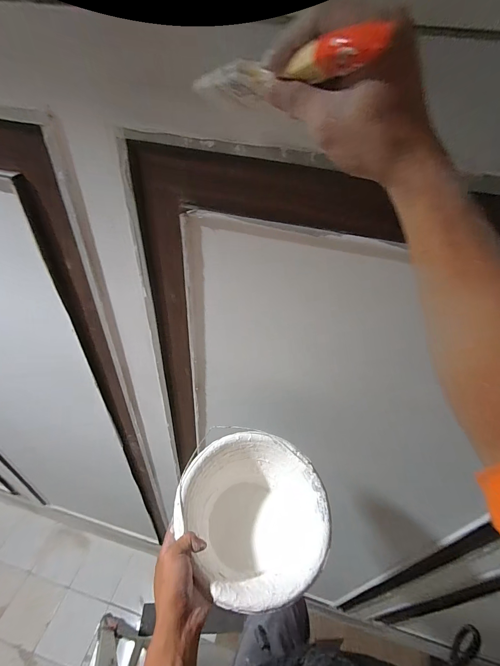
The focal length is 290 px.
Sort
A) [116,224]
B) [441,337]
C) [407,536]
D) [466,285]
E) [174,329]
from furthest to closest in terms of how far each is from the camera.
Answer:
[407,536] → [174,329] → [116,224] → [441,337] → [466,285]

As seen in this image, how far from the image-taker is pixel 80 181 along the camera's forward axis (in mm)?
447

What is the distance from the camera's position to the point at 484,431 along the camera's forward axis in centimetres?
22.7

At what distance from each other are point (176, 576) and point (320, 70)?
55.5 cm

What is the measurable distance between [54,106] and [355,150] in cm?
41.6

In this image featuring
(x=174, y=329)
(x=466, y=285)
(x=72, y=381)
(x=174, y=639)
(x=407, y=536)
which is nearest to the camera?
(x=466, y=285)

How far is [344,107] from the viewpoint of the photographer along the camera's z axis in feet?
0.67

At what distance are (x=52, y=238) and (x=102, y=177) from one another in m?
0.16

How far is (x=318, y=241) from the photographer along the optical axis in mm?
395

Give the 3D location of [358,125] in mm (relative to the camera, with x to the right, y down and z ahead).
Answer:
(76, -145, 202)

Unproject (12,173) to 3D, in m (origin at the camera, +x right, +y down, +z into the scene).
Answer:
(-0.372, -0.249, 0.453)

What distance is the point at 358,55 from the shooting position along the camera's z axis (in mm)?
180

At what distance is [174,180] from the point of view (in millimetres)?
427

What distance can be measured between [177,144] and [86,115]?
14.9 centimetres

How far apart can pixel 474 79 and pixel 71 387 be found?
2.37m

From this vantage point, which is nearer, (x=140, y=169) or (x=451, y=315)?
(x=451, y=315)

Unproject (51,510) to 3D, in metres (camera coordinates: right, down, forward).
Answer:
(-1.398, 1.249, 2.036)

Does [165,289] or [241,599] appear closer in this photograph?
[241,599]

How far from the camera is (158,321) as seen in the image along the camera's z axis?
585 millimetres

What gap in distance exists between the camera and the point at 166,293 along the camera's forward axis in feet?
1.79

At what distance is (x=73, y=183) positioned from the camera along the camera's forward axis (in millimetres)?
445

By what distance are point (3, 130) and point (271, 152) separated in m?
0.40

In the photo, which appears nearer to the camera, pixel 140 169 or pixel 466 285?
pixel 466 285
